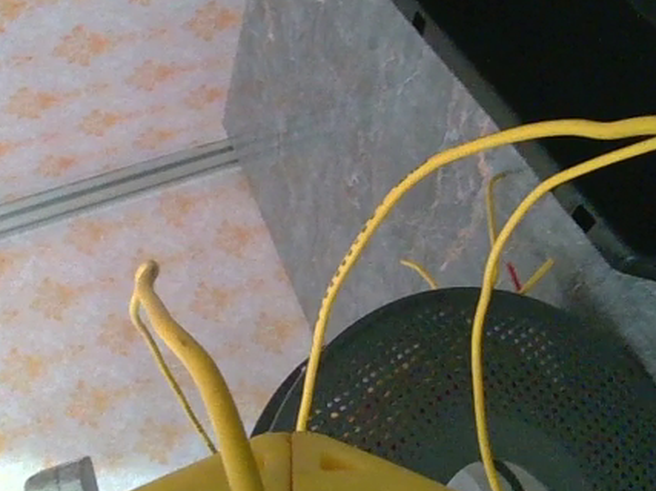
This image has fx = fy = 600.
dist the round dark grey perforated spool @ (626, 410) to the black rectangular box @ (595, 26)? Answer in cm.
Roughly 16.2 centimeters in a straight line.
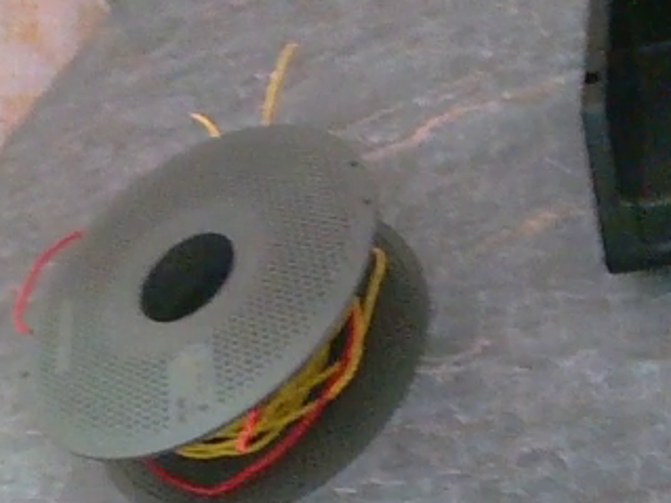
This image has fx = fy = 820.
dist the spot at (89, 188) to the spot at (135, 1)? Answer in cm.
Roughly 28.5 centimeters in a straight line.
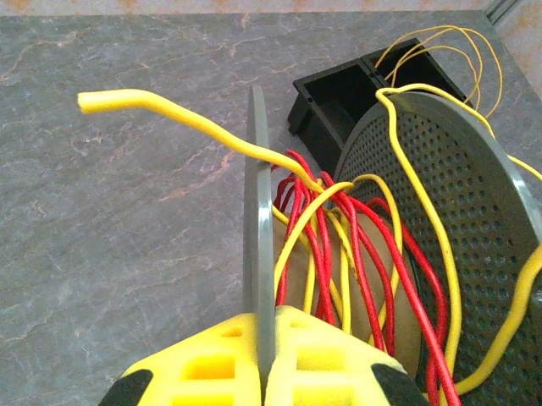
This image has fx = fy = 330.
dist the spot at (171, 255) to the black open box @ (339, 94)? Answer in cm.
Roughly 34.8 centimeters in a straight line.
